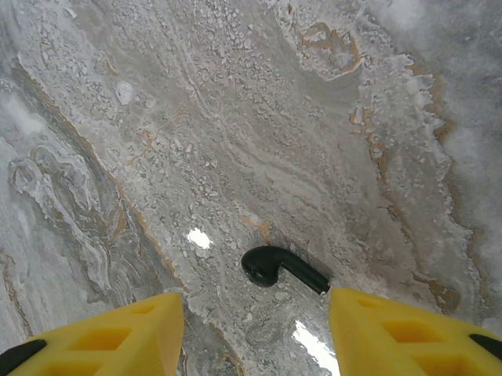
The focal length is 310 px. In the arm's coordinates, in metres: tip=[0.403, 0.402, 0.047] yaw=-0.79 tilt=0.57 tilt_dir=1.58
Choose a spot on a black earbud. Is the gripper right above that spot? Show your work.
Black earbud: at (262, 262)
Spot straight below the gripper: (280, 280)
Error right in the image ≈ -0.005 m
Error up in the image ≈ 0.008 m
Image right, in the arm's axes = (cos(yaw), sin(yaw)) = (cos(-0.79), sin(-0.79)) = (0.704, -0.710)
Image up, in the arm's axes = (-sin(yaw), cos(yaw)) = (0.710, 0.704)
Move = error right · image right + error up · image up = -0.005 · (0.704, -0.710) + 0.008 · (0.710, 0.704) = (0.002, 0.009) m
New position = tip + move = (0.403, 0.402) + (0.002, 0.009) = (0.405, 0.411) m
Distance to move = √(0.002² + 0.009²) = 0.009 m
Lined up (within 0.02 m)? 0.009 < 0.02, so yes
